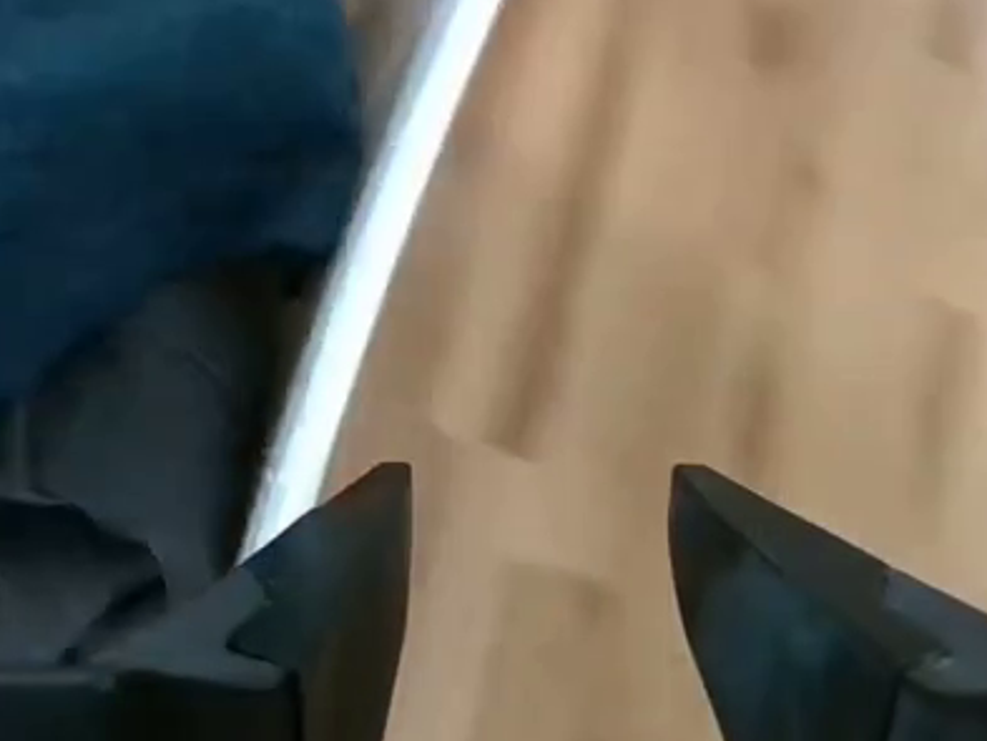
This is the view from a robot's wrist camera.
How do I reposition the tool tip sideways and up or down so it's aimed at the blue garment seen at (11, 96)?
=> left 0.148m; up 0.048m
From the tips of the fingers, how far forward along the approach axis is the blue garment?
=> approx. 0.156m
